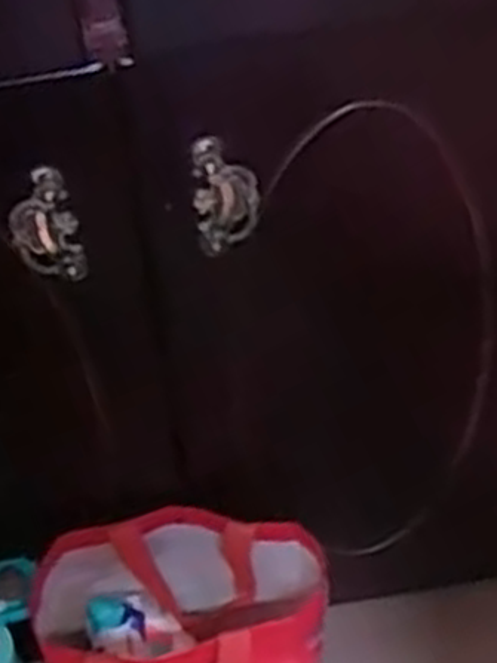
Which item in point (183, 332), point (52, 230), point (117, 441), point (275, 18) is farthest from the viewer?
point (117, 441)

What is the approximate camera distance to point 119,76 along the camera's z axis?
633 mm

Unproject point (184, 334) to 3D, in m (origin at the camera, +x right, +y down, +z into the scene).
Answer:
(-0.048, 0.002, 0.832)

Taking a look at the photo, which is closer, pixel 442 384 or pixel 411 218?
pixel 411 218

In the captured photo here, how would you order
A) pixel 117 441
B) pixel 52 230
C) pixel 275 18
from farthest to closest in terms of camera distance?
pixel 117 441 → pixel 52 230 → pixel 275 18

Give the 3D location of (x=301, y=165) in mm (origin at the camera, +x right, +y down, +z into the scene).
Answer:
(33, -104, 706)

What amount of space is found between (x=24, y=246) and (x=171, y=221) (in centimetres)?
10.1

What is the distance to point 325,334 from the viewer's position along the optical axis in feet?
2.76

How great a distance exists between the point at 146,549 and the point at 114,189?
13.61 inches

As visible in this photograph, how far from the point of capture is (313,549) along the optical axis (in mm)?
895

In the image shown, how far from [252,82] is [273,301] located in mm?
202

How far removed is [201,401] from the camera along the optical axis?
891 mm

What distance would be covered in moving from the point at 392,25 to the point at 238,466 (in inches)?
17.06

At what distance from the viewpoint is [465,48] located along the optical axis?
25.40 inches

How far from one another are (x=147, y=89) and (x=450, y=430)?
0.41 metres

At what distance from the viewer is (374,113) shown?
677 millimetres

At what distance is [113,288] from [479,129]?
271 millimetres

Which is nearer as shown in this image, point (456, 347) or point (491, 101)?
point (491, 101)

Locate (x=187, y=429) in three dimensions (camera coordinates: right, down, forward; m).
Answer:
(-0.050, 0.080, 0.913)

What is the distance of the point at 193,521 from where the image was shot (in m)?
0.90

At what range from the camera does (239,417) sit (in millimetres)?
906

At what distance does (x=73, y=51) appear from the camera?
61.5cm

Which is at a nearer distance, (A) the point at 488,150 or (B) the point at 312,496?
(A) the point at 488,150
